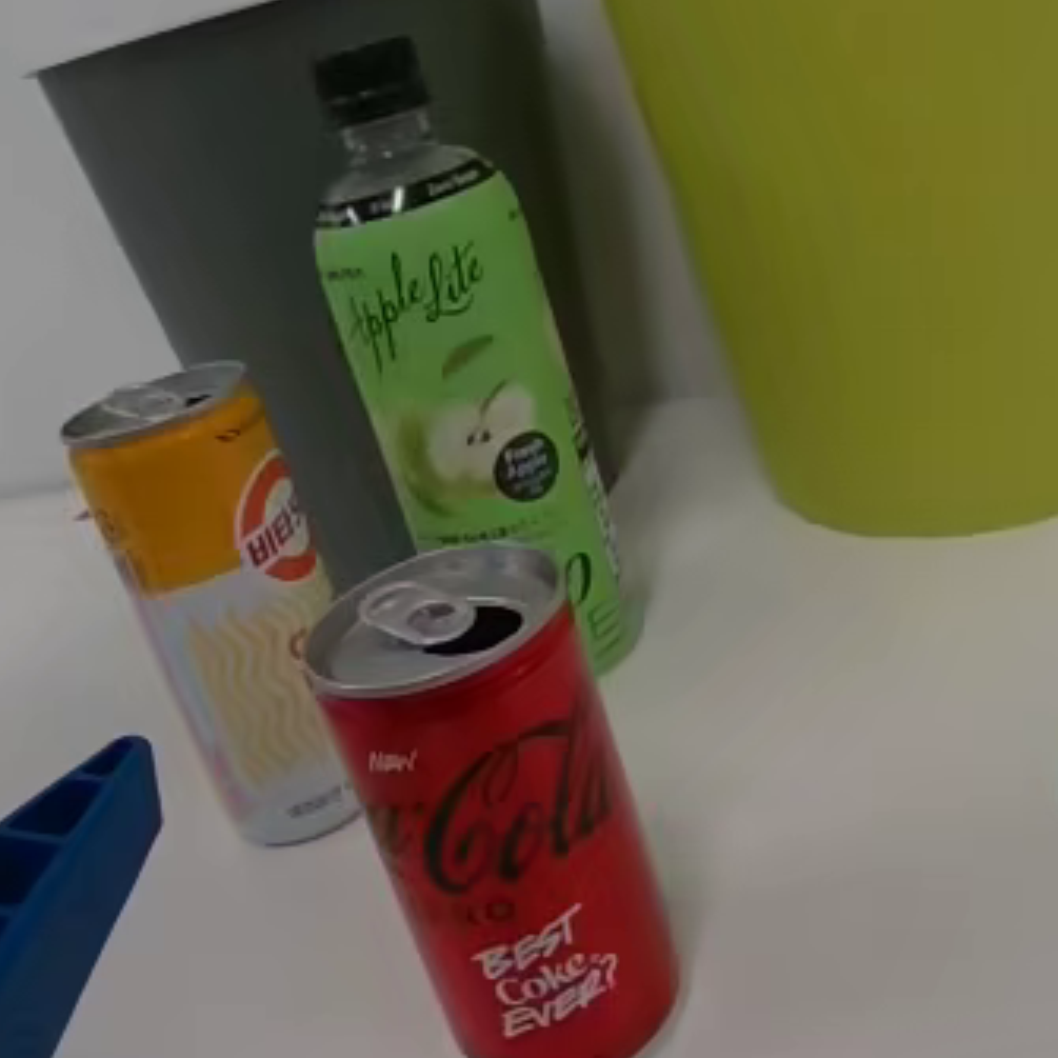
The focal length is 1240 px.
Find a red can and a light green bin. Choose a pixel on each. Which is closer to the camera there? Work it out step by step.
Red can: at (500, 822), depth ≈ 22.7 cm
Light green bin: at (923, 159), depth ≈ 36.9 cm
Comparison: 22.7 < 36.9
Answer: red can
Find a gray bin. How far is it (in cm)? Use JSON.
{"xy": [194, 178], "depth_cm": 42.1}
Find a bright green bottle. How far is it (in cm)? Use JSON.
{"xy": [465, 364], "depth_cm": 35.7}
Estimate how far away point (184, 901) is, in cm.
34.5
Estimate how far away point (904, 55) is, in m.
0.355
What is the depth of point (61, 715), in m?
0.470
